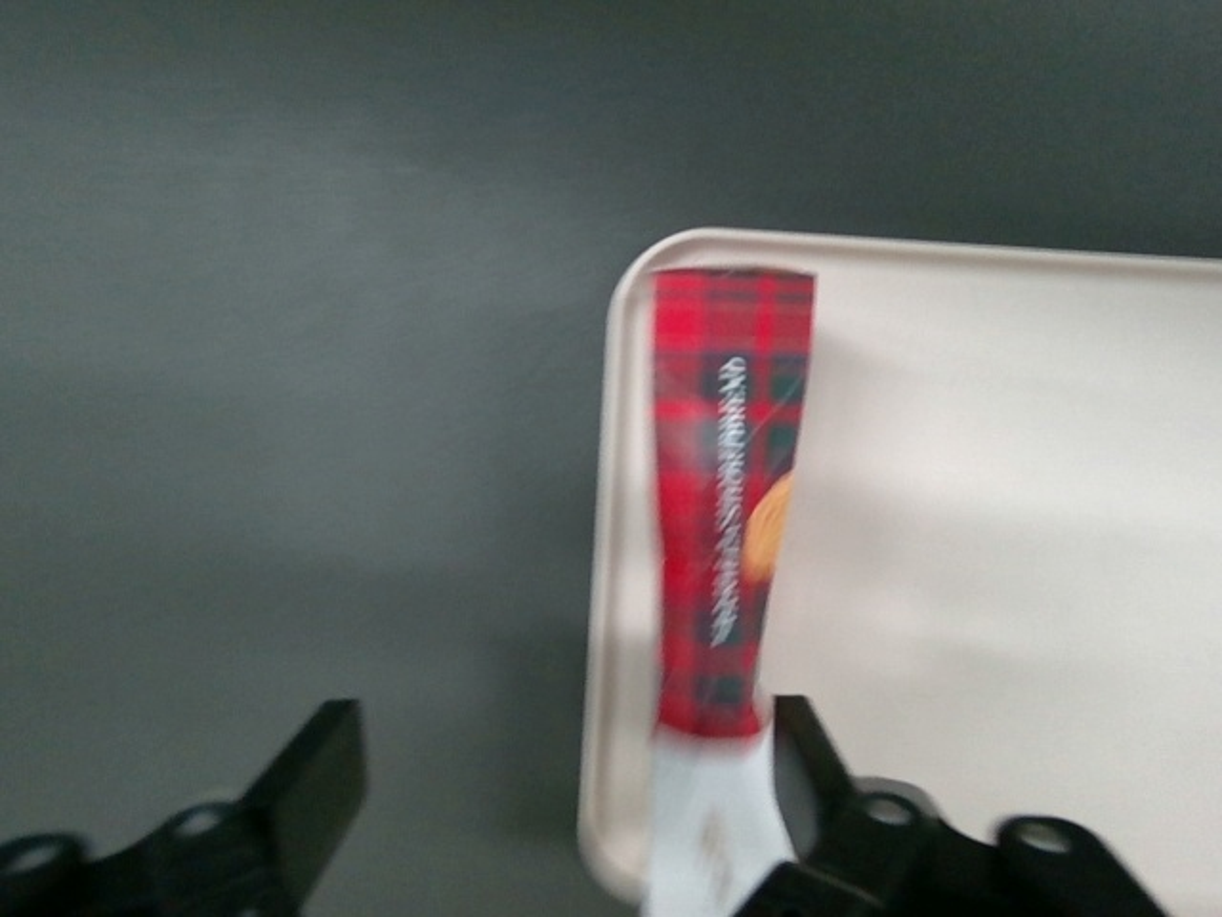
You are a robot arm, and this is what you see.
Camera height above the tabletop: 11 in
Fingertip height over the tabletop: 5 in
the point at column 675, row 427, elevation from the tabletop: 3 in
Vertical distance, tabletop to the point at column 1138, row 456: 0 in
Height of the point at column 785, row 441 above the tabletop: 3 in
